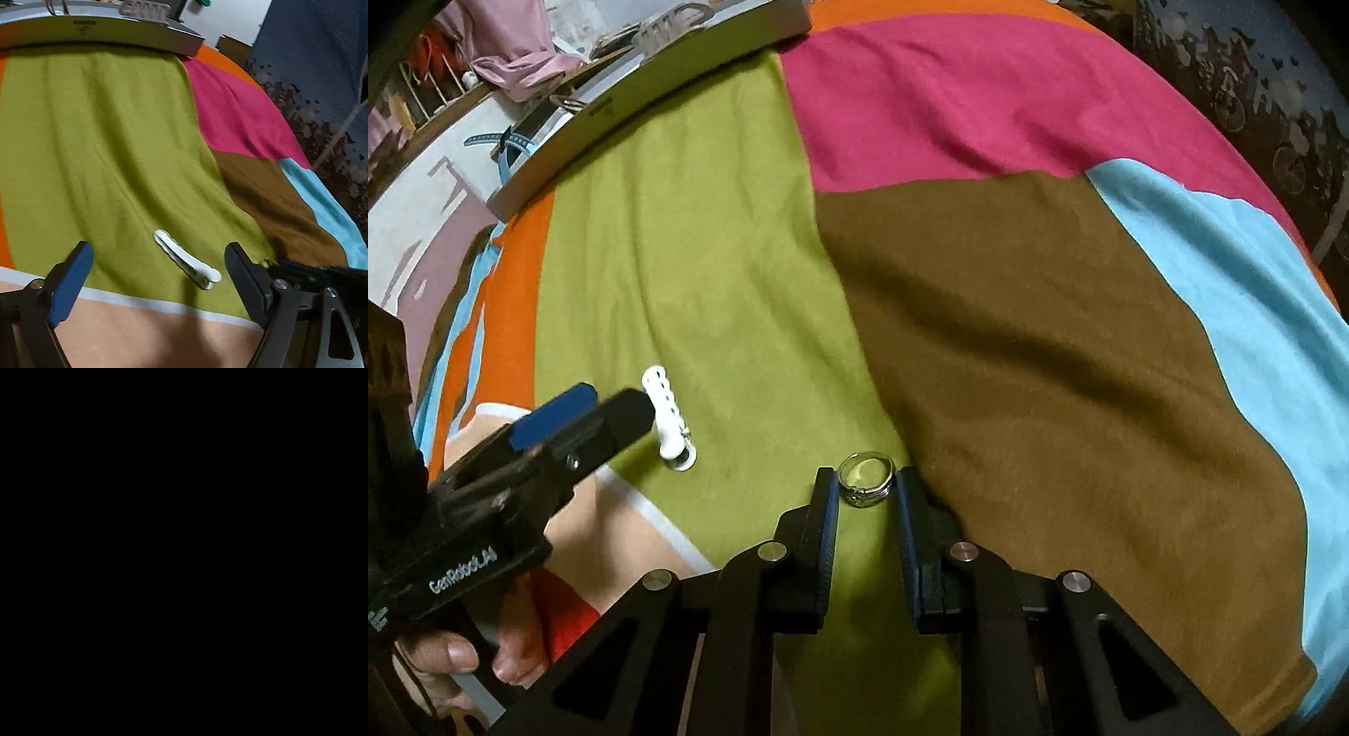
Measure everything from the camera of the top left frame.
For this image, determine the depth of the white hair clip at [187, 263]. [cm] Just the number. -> 12.3
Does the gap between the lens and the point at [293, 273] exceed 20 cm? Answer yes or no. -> no
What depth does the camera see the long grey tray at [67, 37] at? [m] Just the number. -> 0.134
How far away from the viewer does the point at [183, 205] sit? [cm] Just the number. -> 16.3
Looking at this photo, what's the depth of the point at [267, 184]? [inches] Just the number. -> 9.2
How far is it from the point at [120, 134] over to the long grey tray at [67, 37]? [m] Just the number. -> 0.133
